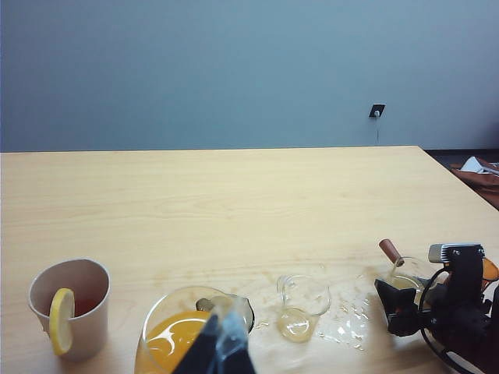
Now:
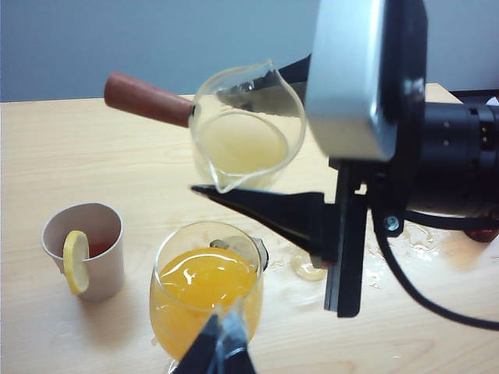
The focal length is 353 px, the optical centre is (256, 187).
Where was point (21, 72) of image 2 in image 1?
[19, 119]
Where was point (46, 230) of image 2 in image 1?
[33, 286]
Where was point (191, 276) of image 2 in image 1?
[175, 342]
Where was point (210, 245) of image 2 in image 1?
[196, 305]
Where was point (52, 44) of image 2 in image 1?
[53, 95]
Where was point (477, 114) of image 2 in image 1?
moved
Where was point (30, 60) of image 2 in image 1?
[30, 108]
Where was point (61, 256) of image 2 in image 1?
[47, 315]
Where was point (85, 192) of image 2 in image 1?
[74, 245]
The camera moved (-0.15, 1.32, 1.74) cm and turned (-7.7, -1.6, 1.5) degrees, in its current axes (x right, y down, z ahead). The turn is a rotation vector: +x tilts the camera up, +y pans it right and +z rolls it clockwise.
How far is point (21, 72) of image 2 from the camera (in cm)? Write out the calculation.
Match in image 1: (19, 119)
Lens distortion: small
With the camera's turn undone = (19, 119) rotated by (7.7, 1.6, -1.5) degrees = (23, 76)
Shift in y = 76 - 72 = 4 px, too small to triangulate
Depth by eye: about 152.3 cm
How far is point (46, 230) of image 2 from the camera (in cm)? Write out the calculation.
Match in image 1: (33, 286)
Lens distortion: small
With the camera's turn undone = (33, 286) rotated by (7.7, 1.6, -1.5) degrees = (55, 241)
Shift in y = 241 - 230 = 11 px
Pixels from centre = 241 - 187 = 54 px
Depth = (focal length * move down - pixels from centre * move ahead) / shift = (353 * 1.32 - 54 * 1.74) / 11 = (465.96 - 93.96) / 11 = 372 / 11 = 33.8 cm
